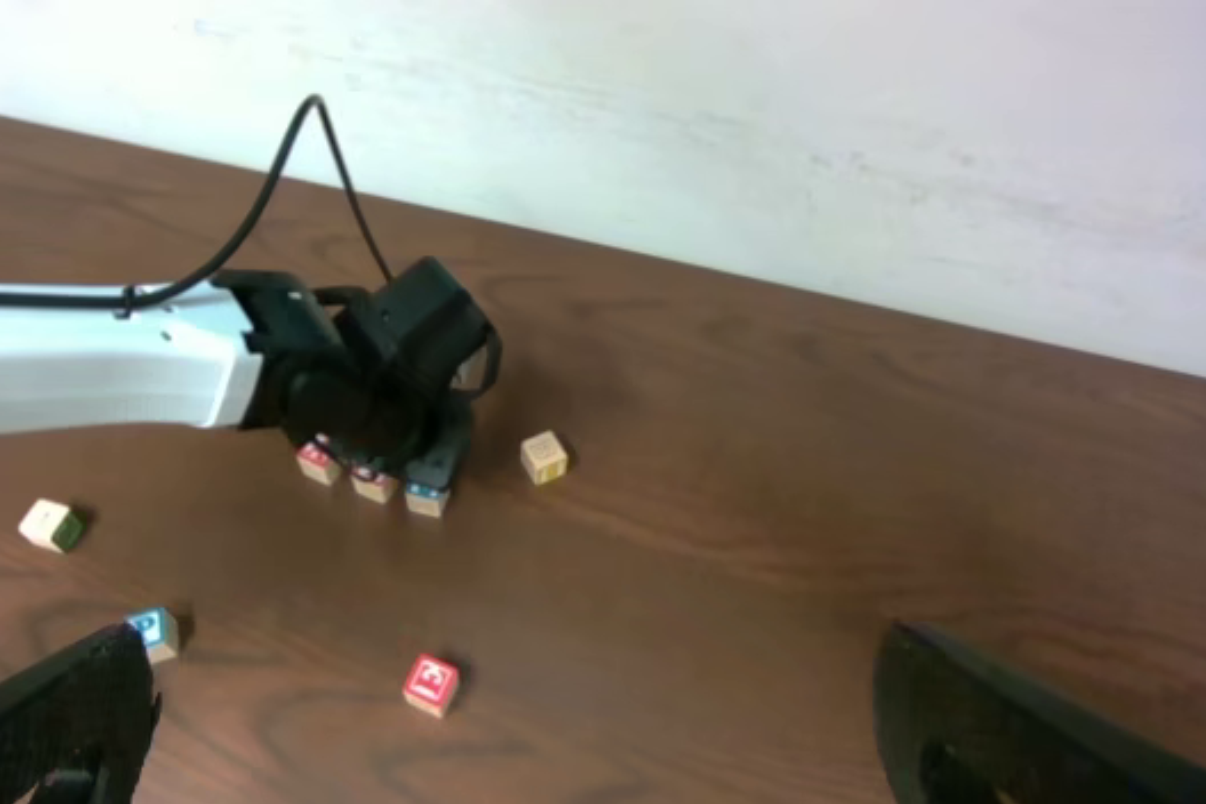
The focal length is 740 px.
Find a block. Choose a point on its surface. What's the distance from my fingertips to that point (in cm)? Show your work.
Where the fingertips would meet: at (498, 679), depth ≈ 9.5 cm
Block: at (53, 526), depth ≈ 60.2 cm
Ahead = object depth - fingertip depth = 60.2 - 9.5 = 50.7 cm
Right of the fingertips ≈ -36.5 cm
Down from the fingertips ≈ 6.3 cm
Straight-line distance = sqrt(ahead^2 + right^2 + down^2) = sqrt(50.7^2 + (-36.5)^2 + 6.3^2) = 62.8 cm
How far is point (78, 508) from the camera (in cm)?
64.7
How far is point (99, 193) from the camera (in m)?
0.908
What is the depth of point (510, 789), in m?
0.515
